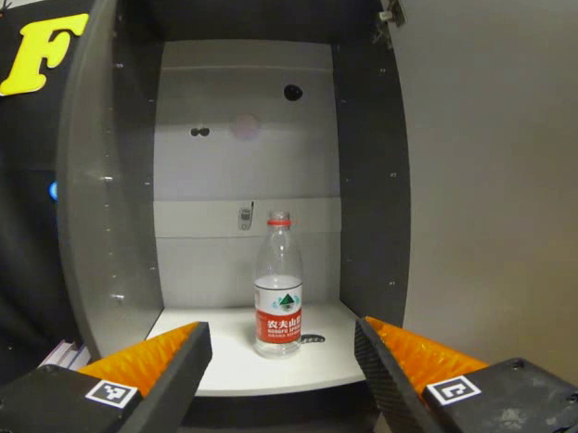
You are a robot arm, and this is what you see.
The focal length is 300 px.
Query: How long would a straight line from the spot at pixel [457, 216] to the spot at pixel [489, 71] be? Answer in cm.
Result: That's roughly 14.3 centimeters.
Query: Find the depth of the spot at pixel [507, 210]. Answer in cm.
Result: That's 17.8 centimeters.
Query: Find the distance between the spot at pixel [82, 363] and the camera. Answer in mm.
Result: Roughly 383 millimeters.
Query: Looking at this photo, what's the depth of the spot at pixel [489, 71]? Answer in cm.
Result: Roughly 16.7 centimeters from the viewpoint.
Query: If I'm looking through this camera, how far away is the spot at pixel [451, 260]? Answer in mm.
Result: Somewhere near 243 millimeters.
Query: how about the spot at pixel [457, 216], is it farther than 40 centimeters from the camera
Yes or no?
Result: No.
